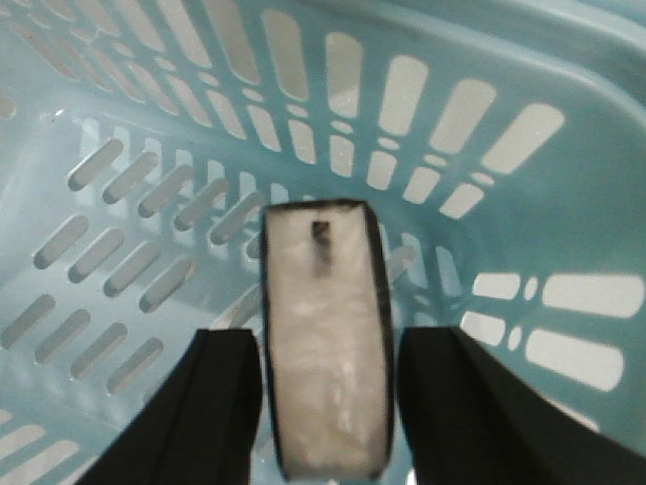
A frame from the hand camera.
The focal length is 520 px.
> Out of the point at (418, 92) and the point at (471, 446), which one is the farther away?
the point at (418, 92)
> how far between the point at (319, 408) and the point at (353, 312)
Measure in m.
0.018 m
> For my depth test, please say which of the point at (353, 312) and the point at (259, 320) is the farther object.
the point at (259, 320)
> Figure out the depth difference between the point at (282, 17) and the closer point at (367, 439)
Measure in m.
0.053 m
